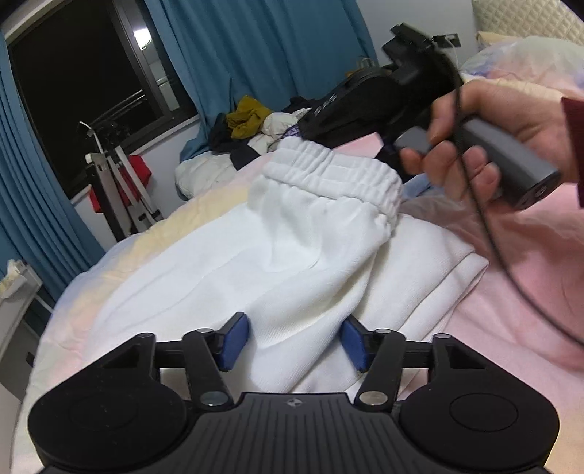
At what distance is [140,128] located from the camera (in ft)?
4.588

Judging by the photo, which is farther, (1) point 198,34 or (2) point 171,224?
(1) point 198,34

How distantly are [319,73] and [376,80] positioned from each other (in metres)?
1.847

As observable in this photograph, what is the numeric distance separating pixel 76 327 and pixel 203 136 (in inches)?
49.95

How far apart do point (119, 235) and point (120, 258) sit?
1.450 feet

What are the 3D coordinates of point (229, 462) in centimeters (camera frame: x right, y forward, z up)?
(-1.5, 4.3, -4.3)

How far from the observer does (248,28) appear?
4.091 ft

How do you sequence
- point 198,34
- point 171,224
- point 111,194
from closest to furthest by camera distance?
point 171,224 → point 111,194 → point 198,34

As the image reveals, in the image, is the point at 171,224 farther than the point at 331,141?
Yes

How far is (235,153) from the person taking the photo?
1.132 m

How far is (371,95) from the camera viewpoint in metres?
0.154

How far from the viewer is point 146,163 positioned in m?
1.396

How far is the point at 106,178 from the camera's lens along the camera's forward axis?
0.813 m

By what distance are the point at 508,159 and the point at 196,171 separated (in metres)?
1.224

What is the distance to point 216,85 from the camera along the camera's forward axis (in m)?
1.300

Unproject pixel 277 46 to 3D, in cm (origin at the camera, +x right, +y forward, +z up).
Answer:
(-14.3, 139.1, 137.9)

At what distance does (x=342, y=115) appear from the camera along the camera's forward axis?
0.168 m
